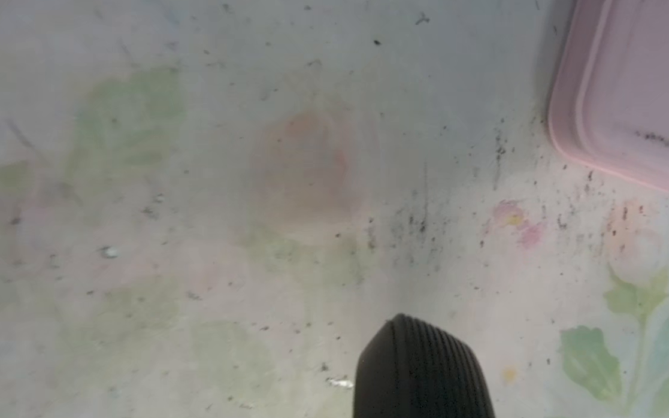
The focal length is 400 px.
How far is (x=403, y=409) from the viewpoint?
68mm

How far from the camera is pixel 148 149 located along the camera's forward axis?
16.8 cm

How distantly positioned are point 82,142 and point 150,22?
0.046 m

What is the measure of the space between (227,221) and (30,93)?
7.3cm

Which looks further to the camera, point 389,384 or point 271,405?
point 271,405

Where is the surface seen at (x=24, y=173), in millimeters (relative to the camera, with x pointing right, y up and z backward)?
(-103, 11, -168)

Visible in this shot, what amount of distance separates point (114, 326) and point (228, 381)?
0.047 meters

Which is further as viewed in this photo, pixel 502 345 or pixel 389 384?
pixel 502 345

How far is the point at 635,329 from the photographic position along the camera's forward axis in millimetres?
182

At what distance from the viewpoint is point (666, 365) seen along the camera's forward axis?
18.5cm

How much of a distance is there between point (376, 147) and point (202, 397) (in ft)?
0.395

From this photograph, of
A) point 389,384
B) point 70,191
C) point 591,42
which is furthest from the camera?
point 70,191

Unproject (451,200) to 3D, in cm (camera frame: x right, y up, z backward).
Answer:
(5.3, 0.3, -17.2)

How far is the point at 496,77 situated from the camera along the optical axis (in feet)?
0.547

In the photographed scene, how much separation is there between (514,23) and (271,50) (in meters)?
0.101

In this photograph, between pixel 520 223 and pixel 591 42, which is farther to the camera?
pixel 520 223

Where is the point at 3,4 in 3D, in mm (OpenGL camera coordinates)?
(-103, 61, -162)

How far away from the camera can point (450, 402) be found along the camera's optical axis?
6.9cm

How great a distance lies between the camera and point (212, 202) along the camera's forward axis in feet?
0.559

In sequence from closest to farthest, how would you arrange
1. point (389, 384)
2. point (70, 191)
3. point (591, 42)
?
point (389, 384), point (591, 42), point (70, 191)

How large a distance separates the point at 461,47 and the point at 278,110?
79mm

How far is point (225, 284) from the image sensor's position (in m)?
0.174

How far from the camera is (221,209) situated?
171 millimetres
